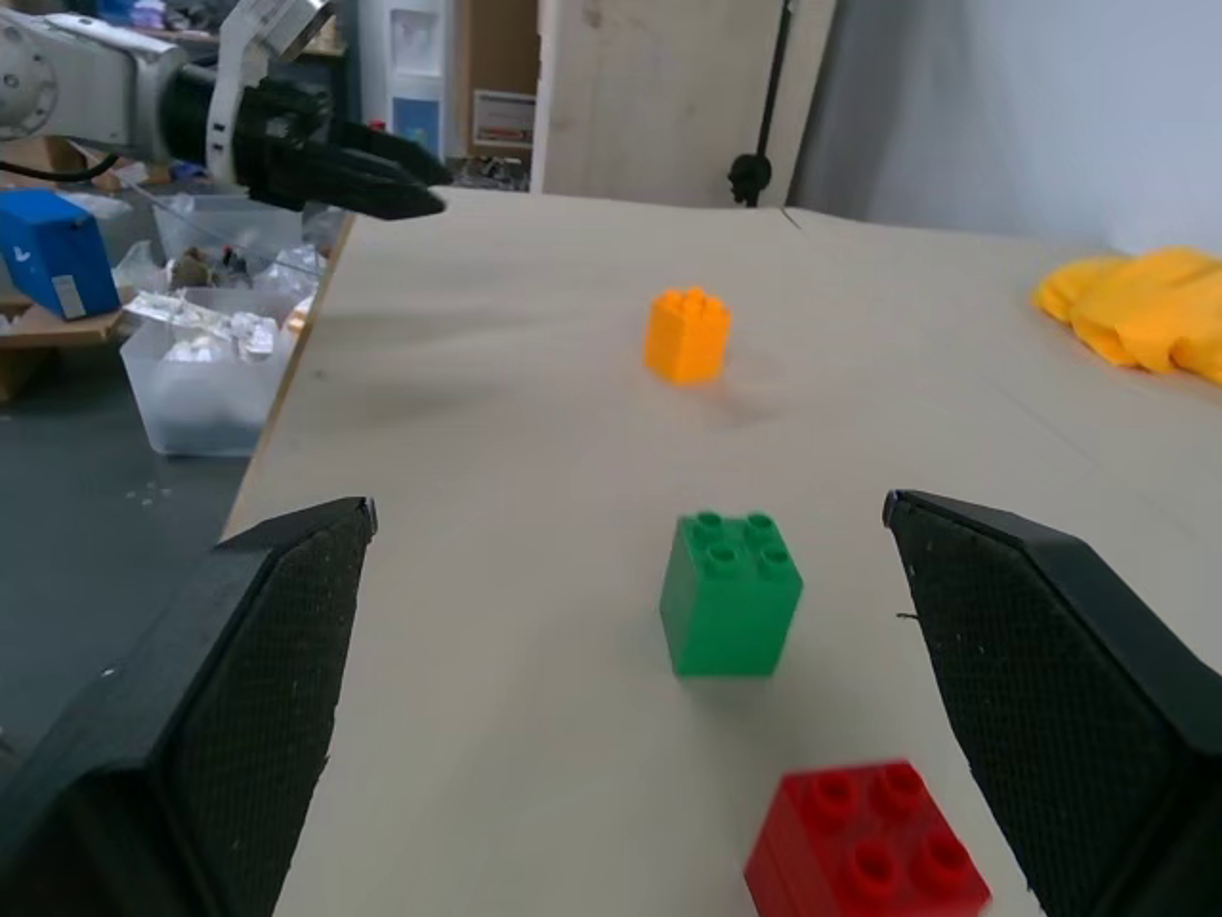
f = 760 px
[request] If a grayscale depth render shows close things white and distant things black, which would be blacker, the small orange-yellow plastic studded block at (x=690, y=323) or the green studded plastic block at (x=732, y=591)?
[reply] The small orange-yellow plastic studded block.
[request] Scanning the photo from top to bottom, which of the small orange-yellow plastic studded block at (x=690, y=323) or the green studded plastic block at (x=732, y=591) would you reach last?
[reply] The green studded plastic block.
[request] Suppose you tipped the photo onto its side so its top edge faced right. Which of the small orange-yellow plastic studded block at (x=690, y=323) or the green studded plastic block at (x=732, y=591) would sit nearer the left edge?
[reply] The green studded plastic block.
